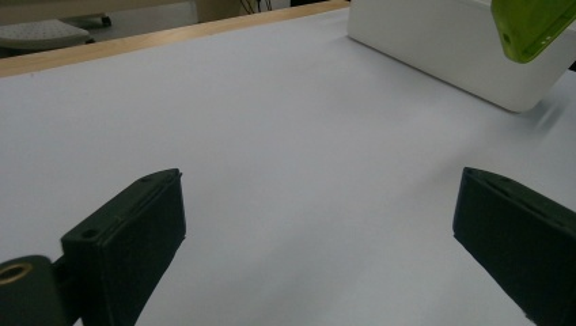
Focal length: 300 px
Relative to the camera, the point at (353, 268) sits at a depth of 18.1 cm.
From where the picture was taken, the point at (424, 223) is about 21.1 cm away.
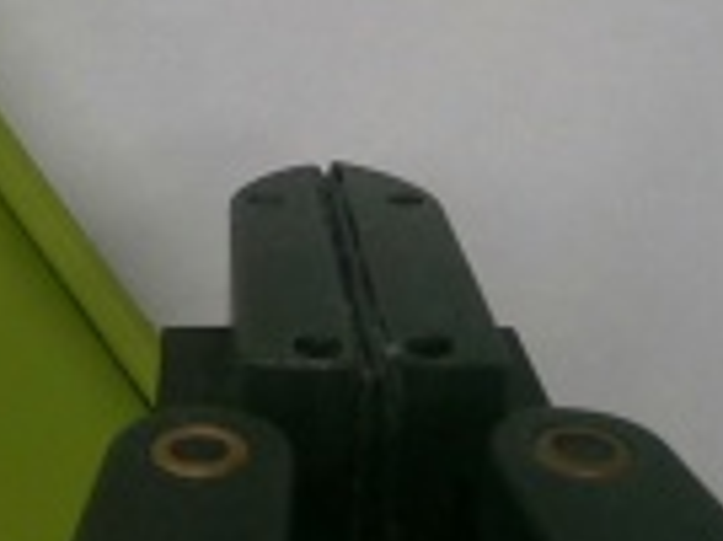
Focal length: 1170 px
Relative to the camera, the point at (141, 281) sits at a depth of 11.8 cm.
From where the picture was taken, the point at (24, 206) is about 11.1 cm away.
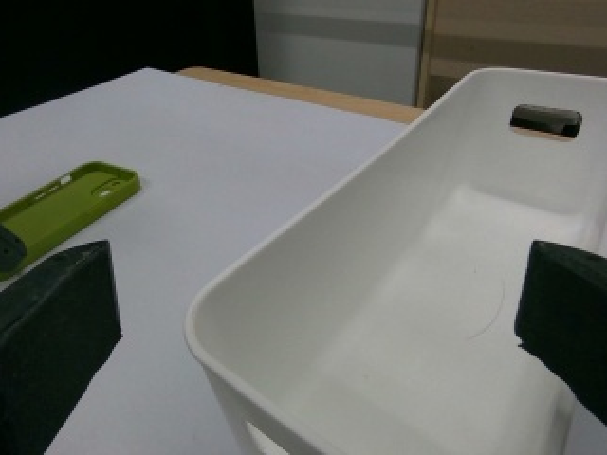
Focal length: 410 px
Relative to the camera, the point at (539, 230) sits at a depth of 29.0 cm.
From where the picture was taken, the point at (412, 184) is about 24.7 cm away.
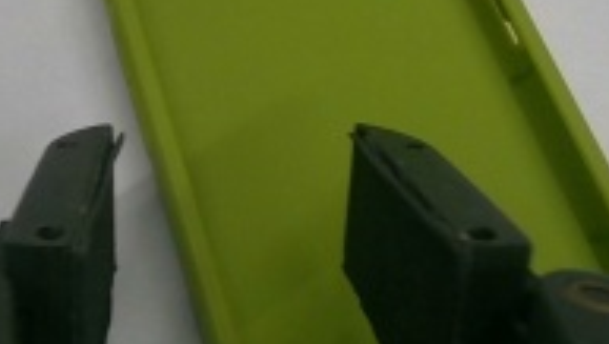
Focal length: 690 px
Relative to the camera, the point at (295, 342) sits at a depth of 11.9 cm.
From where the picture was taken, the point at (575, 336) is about 6.7 cm away.
